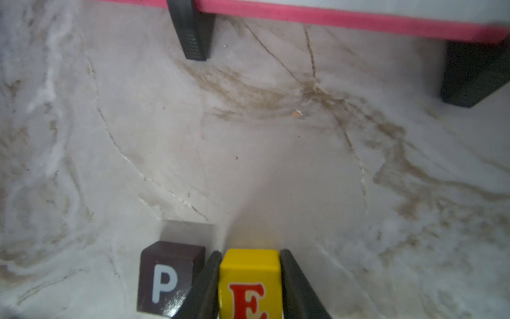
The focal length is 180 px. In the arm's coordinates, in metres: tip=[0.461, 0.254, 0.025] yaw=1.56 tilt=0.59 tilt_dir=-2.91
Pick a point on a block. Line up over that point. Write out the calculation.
Block: pixel (250, 269)
Spot straight below the gripper: (252, 260)
Offset right in the picture ≈ 0.002 m
Offset up in the picture ≈ 0.003 m
Picture right, in the arm's axes = (cos(yaw), sin(yaw)) = (cos(1.56), sin(1.56)) = (0.011, 1.000)
Picture up, in the arm's axes = (-sin(yaw), cos(yaw)) = (-1.000, 0.011)
Move = offset right × picture right + offset up × picture up = 0.002 × (0.011, 1.000) + 0.003 × (-1.000, 0.011) = (-0.003, 0.002) m
Goal = tip + move = (0.461, 0.254) + (-0.003, 0.002) = (0.458, 0.256) m
Distance to move = √((-0.003)² + 0.002²) = 0.004 m
Lined up before the move (within 0.02 m)? 0.004 < 0.02, so yes
